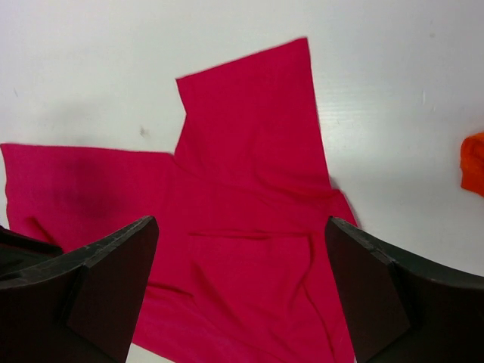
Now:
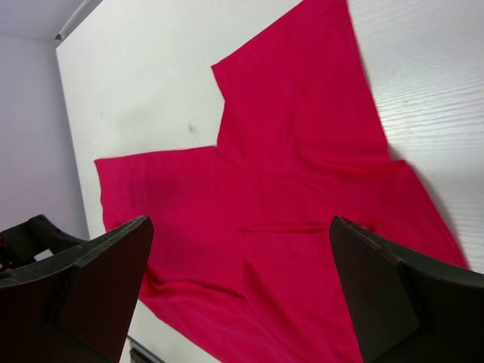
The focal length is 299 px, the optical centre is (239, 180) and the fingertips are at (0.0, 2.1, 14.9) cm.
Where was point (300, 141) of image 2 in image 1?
[256, 162]
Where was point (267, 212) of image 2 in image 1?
[219, 219]
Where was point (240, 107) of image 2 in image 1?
[202, 122]
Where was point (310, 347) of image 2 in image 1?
[251, 334]
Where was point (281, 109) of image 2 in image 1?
[243, 132]
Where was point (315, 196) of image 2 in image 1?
[266, 209]
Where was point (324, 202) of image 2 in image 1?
[273, 215]
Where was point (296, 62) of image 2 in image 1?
[262, 95]
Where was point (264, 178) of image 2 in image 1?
[219, 189]
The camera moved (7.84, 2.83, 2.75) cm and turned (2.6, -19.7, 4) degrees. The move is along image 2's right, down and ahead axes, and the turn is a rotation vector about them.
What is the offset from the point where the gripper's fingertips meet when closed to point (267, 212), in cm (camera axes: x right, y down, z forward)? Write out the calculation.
Match in image 1: (219, 219)
Lens distortion: small
With the camera's turn undone = (219, 219) rotated by (-2.6, 19.7, -4) degrees = (328, 232)
Parallax in x = 328 - 267 = 61 px
Pixels from centre = 328 - 239 = 89 px
Depth = (focal length * move right - pixels from centre * move ahead) / parallax = (299 * 7.84 - 89 * 2.75) / 61 = (2344.16 - 244.75) / 61 = 2099.41 / 61 = 34.4 cm
Right of the camera = (x - centre x) * depth / focal length = (267 - 239) * 34.4 / 299 = 3.2 cm
Down from the camera = (y - centre y) * depth / focal length = (212 - 180) * 34.4 / 299 = 3.7 cm
From the fingertips = (right, down, depth) - fingertips = (3.2, 3.7, 34.4) - (0.0, 2.1, 14.9) = (3.2, 1.6, 19.5) cm
Would closing now pinch that exact spot? no
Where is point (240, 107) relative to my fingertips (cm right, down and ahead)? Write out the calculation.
Match in image 1: (202, 122)
Lens distortion: small
With the camera's turn undone = (202, 122) rotated by (-2.6, 19.7, -4) degrees = (302, 134)
Parallax in x = 302 - 240 = 62 px
Pixels from centre = 302 - 239 = 63 px
Depth = (focal length * move right - pixels from centre * move ahead) / parallax = (299 * 7.84 - 63 * 2.75) / 62 = (2344.16 - 173.25) / 62 = 2170.91 / 62 = 35.0 cm
Right of the camera = (x - centre x) * depth / focal length = (240 - 239) * 35.0 / 299 = 0.1 cm
Down from the camera = (y - centre y) * depth / focal length = (107 - 180) * 35.0 / 299 = -8.5 cm
From the fingertips = (right, down, depth) - fingertips = (0.1, -8.5, 35.0) - (0.0, 2.1, 14.9) = (0.1, -10.6, 20.1) cm
Would closing now pinch that exact spot? no
